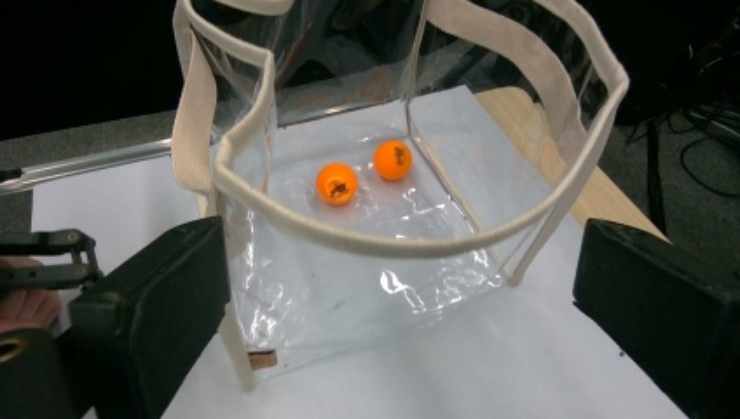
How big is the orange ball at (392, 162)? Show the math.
Physical size ≈ 4.1 cm
Endpoints: (392, 140), (392, 178)
Apparent size = 178 - 140 = 38 px
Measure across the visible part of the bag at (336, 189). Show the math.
Physical size ≈ 22.7 cm
Endpoints: (189, 189), (580, 189)
Apparent size = 580 - 189 = 391 px
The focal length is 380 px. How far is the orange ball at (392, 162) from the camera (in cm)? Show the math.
Depth = focal length · physical size / apparent size = 380 · 4.1 / 38 = 41.0 cm
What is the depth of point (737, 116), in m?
1.465
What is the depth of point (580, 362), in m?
0.309
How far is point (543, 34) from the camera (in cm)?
26.0
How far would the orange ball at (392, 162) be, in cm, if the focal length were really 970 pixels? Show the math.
Depth = focal length · physical size / apparent size = 970 · 4.1 / 38 = 104.7 cm
